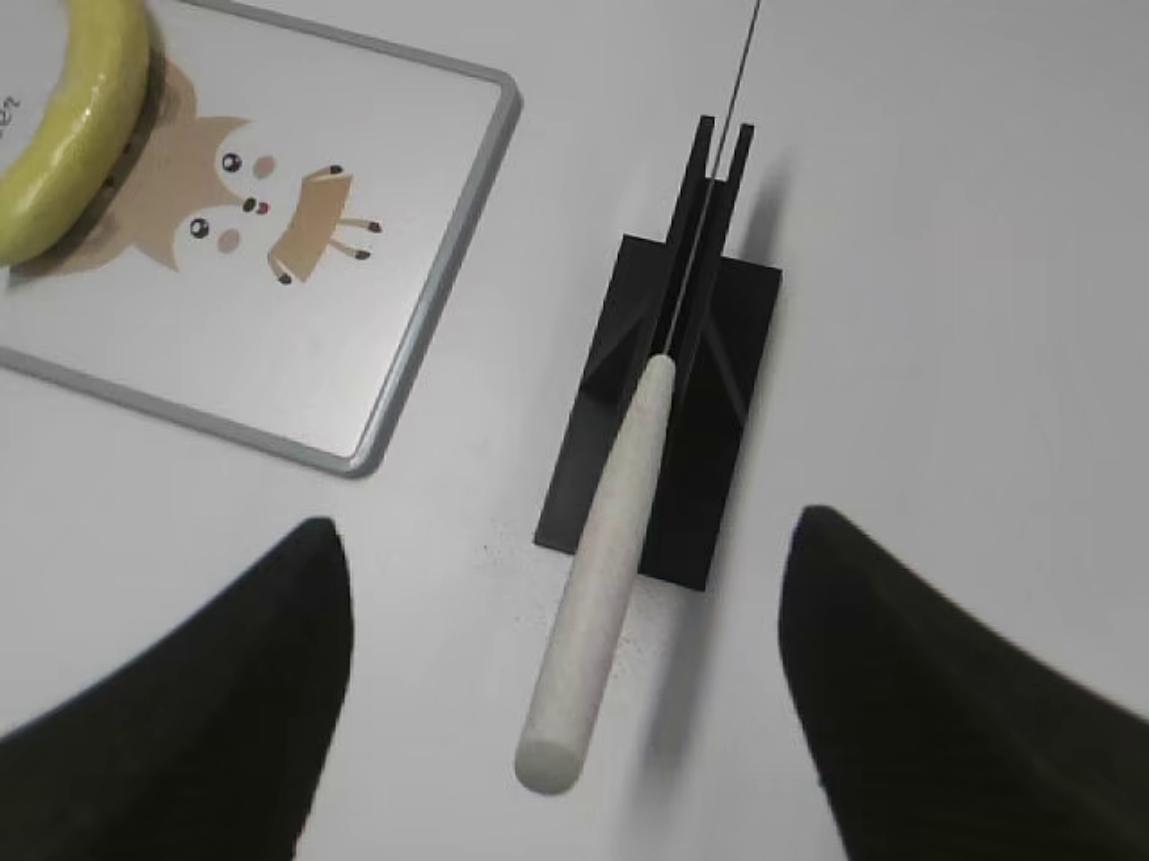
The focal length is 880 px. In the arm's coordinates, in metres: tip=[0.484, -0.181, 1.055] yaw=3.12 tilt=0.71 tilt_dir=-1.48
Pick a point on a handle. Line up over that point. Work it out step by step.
Handle: pixel (587, 623)
Spot straight below the gripper: (606, 617)
Error right in the picture ≈ -0.005 m
Error up in the picture ≈ -0.002 m
Picture right, in the arm's axes = (cos(yaw), sin(yaw)) = (cos(3.12), sin(3.12)) = (-1.000, 0.022)
Picture up, in the arm's axes = (-sin(yaw), cos(yaw)) = (-0.022, -1.000)
Move = error right * picture right + error up * picture up = -0.005 * (-1.000, 0.022) + (-0.002) * (-0.022, -1.000) = (0.005, 0.002) m
New position = tip + move = (0.484, -0.181) + (0.005, 0.002) = (0.489, -0.179) m
Distance to move = sqrt(0.005^2 + 0.002^2) = 0.005 m
Lined up already (within 0.02 m)? 0.005 < 0.02, so yes
